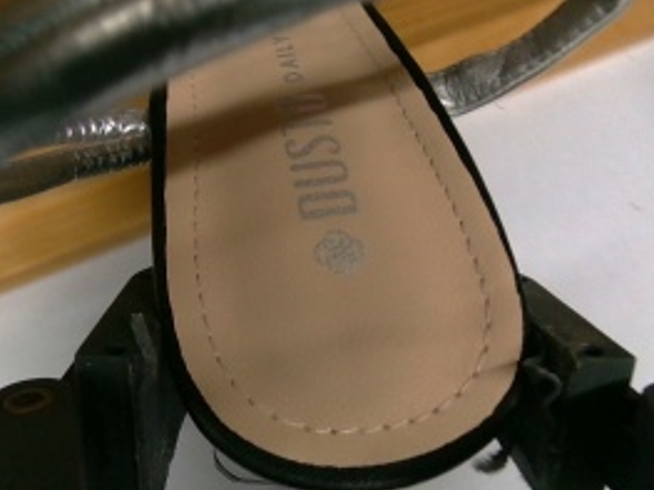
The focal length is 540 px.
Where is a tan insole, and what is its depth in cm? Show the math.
Position in the image: (339, 272)
Endpoints: (175, 320), (476, 190)
Apparent size = sqrt((476 - 175)**2 + (320 - 190)**2) = 328 px
Actual size ~ 5.4 cm
Depth = focal length * actual size / apparent size = 540 * 5.4 / 328 = 8.9 cm
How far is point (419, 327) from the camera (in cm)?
8.0
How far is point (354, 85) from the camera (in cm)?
10.2
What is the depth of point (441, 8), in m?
0.167
